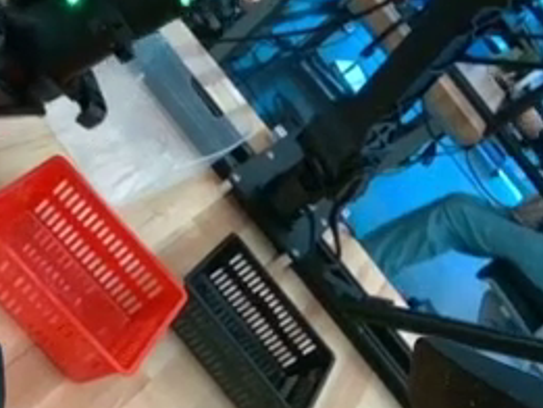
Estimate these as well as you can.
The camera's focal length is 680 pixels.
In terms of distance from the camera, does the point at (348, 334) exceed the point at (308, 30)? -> No.
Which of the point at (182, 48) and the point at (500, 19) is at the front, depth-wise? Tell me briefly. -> The point at (500, 19) sits closer.
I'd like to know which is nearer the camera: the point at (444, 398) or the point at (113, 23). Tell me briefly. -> The point at (444, 398) is nearer the lens.
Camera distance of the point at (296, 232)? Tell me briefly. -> Roughly 0.80 meters.
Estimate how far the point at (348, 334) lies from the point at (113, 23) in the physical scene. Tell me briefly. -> Straight line: 0.51 meters.
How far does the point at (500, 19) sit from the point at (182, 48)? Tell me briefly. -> They're about 0.42 meters apart.
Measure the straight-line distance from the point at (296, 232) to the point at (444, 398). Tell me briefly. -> Roughly 0.70 meters in a straight line.
